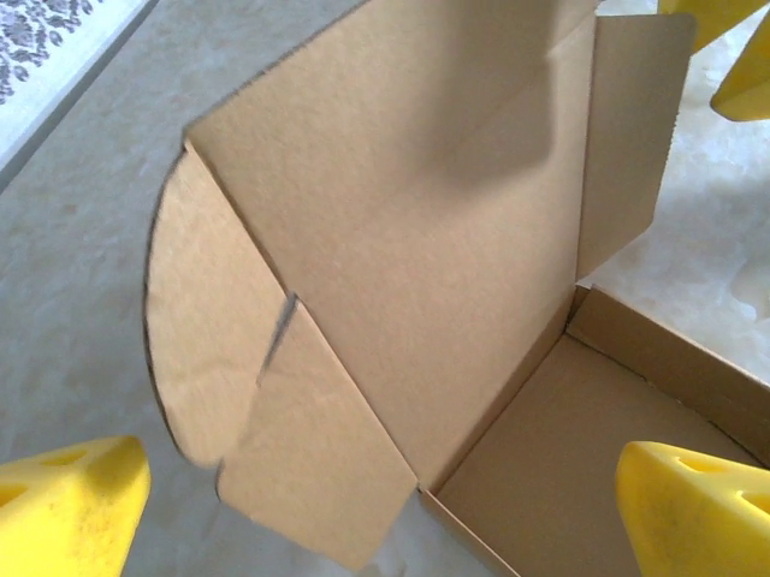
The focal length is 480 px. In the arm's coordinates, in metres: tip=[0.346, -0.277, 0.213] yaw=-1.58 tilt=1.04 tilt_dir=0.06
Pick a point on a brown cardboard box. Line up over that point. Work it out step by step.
Brown cardboard box: at (383, 221)
Spot straight below the gripper: (418, 551)
Gap right in the picture ≈ 0.001 m
Gap up in the picture ≈ 0.061 m
Picture right, in the arm's axes = (cos(yaw), sin(yaw)) = (cos(-1.58), sin(-1.58)) = (-0.009, -1.000)
Picture up, in the arm's axes = (-sin(yaw), cos(yaw)) = (1.000, -0.009)
Move = gap right · picture right + gap up · picture up = 0.001 · (-0.009, -1.000) + 0.061 · (1.000, -0.009) = (0.061, -0.002) m
New position = tip + move = (0.346, -0.277) + (0.061, -0.002) = (0.407, -0.279) m
Distance to move = √(0.061² + (-0.002)²) = 0.061 m
Lined up already (within 0.02 m)? 0.061 ≥ 0.02, so no
